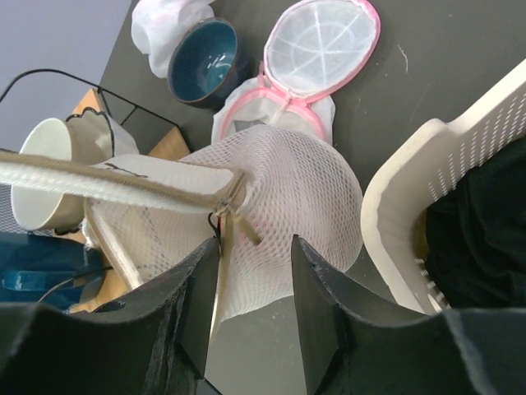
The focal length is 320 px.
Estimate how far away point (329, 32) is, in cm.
45.0
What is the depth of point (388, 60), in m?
0.405
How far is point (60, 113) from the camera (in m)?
0.763
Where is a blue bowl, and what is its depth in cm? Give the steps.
Location: (210, 65)
Edges: (176, 97), (237, 36)
Apparent span = √((237 - 176)² + (97 - 36)²) = 86 px
Real span ≈ 13.3 cm
Distance from the camera = focal length · real span / apparent span = 320 · 13.3 / 86 = 49.5 cm
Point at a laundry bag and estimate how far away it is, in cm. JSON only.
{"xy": [322, 41], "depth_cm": 45.3}
